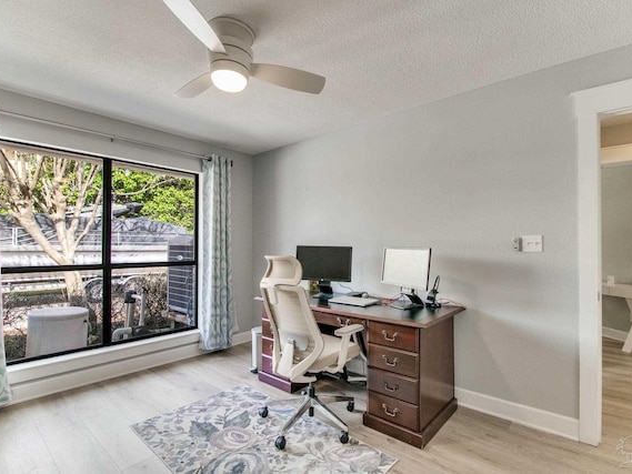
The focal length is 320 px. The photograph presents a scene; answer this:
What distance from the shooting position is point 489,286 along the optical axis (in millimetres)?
2404

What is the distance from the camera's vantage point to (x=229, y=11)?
166 cm

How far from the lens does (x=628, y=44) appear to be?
1917mm

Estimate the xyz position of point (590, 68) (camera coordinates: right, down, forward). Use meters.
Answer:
(1.78, -1.09, 2.05)

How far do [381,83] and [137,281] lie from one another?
310 cm

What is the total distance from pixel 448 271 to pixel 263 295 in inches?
58.8

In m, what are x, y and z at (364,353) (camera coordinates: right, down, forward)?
(0.38, 0.90, 2.47)

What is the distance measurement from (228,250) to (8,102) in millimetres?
2242

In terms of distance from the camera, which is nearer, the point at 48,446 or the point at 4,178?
the point at 48,446

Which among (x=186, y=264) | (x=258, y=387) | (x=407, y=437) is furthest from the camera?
(x=186, y=264)

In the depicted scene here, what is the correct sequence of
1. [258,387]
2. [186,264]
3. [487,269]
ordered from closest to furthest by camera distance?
[487,269] → [258,387] → [186,264]

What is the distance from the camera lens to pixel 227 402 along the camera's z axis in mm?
2611

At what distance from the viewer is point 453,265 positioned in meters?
2.58

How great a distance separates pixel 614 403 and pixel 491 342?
1.14 m

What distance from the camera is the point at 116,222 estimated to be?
3339mm

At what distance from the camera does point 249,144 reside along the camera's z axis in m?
3.98

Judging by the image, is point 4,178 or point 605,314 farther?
point 605,314

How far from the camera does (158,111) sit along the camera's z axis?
3.00 metres

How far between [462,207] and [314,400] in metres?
1.85

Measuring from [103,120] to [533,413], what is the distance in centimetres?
431

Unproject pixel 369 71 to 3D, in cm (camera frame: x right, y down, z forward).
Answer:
(37, -116, 224)

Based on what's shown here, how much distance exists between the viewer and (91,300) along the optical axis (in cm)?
321

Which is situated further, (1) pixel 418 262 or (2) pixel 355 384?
(2) pixel 355 384
